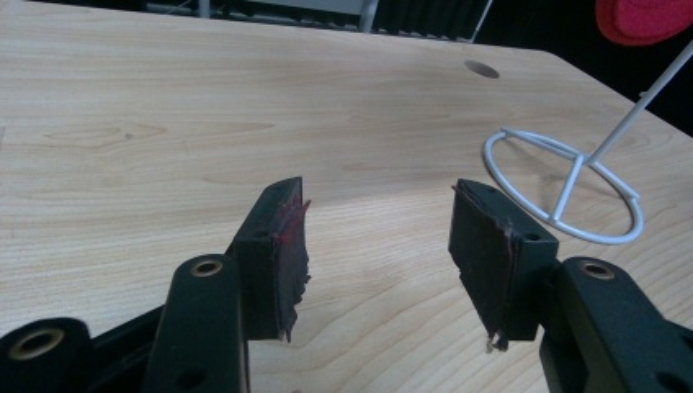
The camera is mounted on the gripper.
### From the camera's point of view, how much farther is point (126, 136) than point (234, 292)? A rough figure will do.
151 mm.

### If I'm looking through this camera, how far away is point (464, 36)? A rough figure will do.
2580 mm.

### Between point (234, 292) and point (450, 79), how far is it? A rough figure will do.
407 mm.

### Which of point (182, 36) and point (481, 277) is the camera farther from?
Point (182, 36).

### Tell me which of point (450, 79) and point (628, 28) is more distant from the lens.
Point (450, 79).

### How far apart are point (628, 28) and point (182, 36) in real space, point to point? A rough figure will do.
334 mm.

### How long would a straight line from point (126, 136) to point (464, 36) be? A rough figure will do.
2806 mm.

